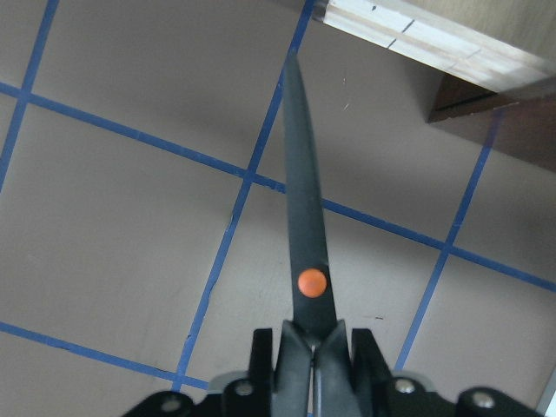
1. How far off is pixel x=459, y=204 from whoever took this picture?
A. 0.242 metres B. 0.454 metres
B
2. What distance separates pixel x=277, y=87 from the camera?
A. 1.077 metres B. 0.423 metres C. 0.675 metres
B
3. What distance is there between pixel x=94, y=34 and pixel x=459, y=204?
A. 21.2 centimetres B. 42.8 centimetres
B
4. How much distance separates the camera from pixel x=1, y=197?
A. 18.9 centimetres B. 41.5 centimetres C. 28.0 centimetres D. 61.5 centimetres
B
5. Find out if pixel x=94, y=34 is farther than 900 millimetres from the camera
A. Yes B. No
B
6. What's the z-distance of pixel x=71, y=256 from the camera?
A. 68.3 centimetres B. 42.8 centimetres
B
